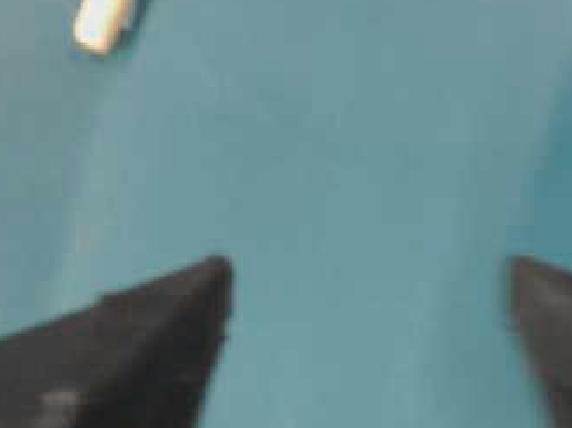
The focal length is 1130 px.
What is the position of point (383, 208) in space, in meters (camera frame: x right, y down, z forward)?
(0.019, -0.001, 0.223)

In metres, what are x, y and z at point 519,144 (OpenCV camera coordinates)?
(0.047, -0.014, 0.224)

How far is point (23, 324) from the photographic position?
0.22 m

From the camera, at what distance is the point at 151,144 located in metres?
0.23

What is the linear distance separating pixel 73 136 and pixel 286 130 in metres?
0.04

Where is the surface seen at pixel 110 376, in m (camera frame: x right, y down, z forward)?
(-0.017, 0.016, 0.112)

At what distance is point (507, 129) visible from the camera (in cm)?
22.4

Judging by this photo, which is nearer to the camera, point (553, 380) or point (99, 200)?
point (553, 380)

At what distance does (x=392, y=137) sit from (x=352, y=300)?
0.110ft

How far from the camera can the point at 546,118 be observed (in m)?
0.23

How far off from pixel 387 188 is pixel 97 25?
6.5cm

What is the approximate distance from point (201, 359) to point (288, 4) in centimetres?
9.9

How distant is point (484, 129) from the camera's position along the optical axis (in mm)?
225

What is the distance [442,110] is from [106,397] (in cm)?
13.0

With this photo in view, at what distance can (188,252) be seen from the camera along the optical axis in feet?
0.73

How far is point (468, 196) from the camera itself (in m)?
0.22

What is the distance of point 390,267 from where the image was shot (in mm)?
221

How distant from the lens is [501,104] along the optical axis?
0.23 meters

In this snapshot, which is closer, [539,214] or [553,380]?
[553,380]

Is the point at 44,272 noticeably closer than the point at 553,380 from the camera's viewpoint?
No

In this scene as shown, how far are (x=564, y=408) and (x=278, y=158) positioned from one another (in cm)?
10.4
